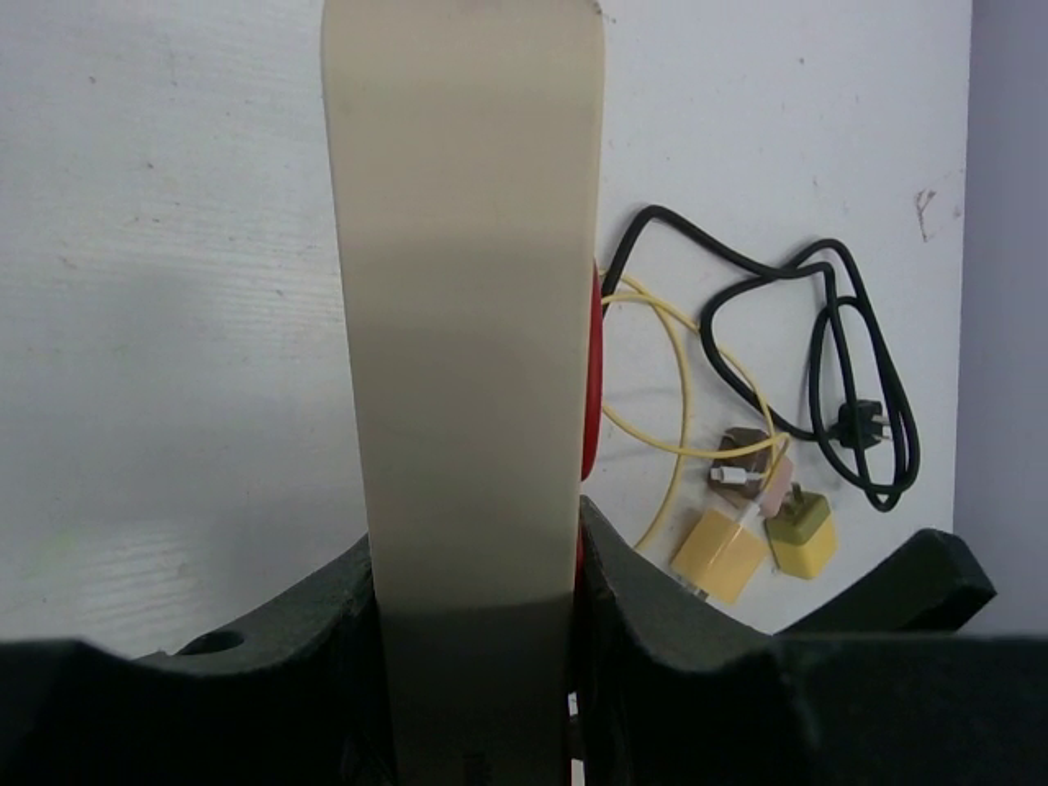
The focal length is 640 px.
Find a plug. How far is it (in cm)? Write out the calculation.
Location: (871, 434)
Opposite edges: (860, 400), (860, 446)
Size in pixels = 446 - 400 = 46 px
Physical size ≈ 3.5 cm
Distance = focal length × physical size / size in pixels = 640 × 3.5 / 46 = 48.7 cm
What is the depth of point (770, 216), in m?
0.414
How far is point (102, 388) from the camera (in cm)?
20.3
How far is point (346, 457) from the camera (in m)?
0.252
